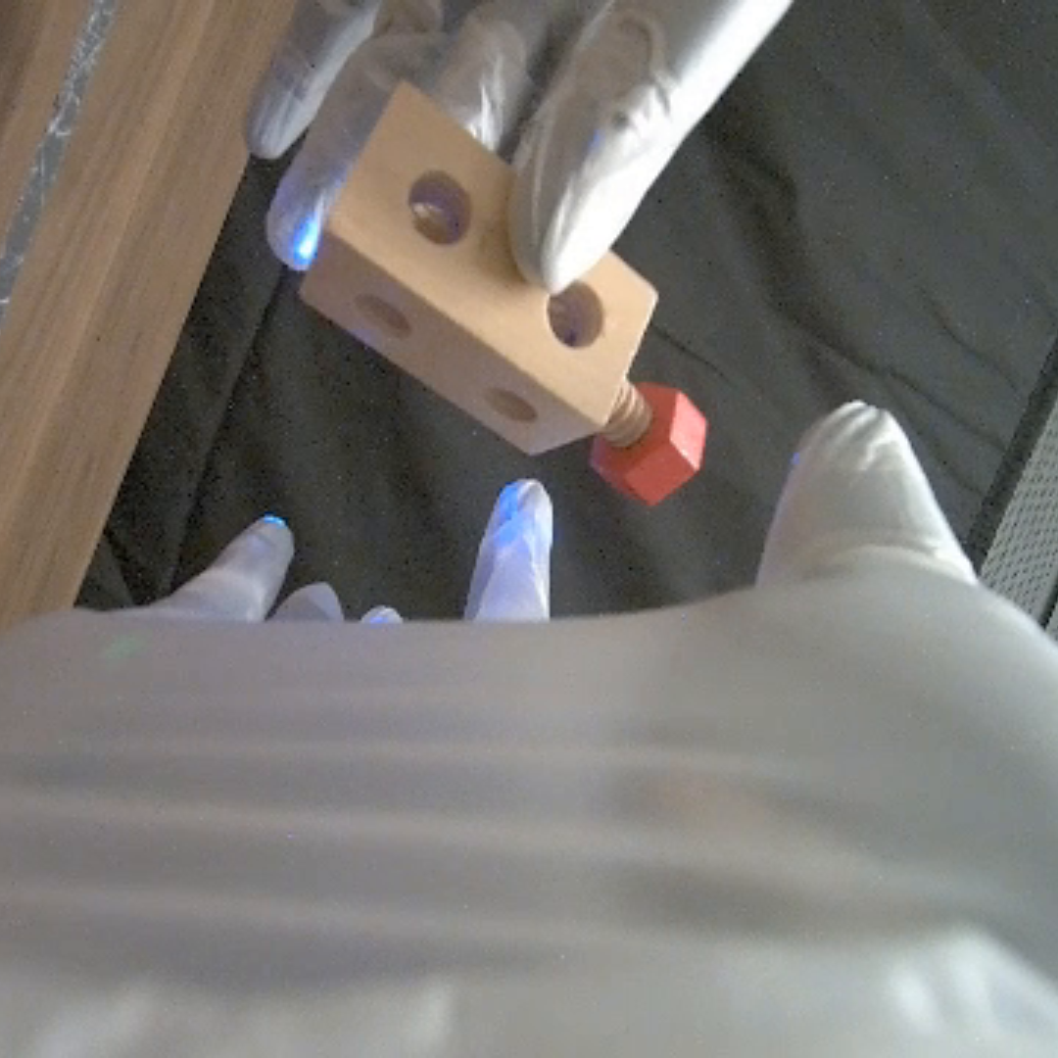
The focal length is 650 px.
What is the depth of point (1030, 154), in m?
0.671
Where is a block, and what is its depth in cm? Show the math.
Position in the image: (474, 271)
Opposite edges: (345, 185), (623, 378)
Span in the image = √((623 - 345)² + (378 - 185)²) = 338 px
Actual span ≈ 5.6 cm
Distance = focal length × actual span / span in the image = 650 × 5.6 / 338 = 10.8 cm
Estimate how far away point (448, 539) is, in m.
0.579
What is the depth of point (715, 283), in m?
0.616
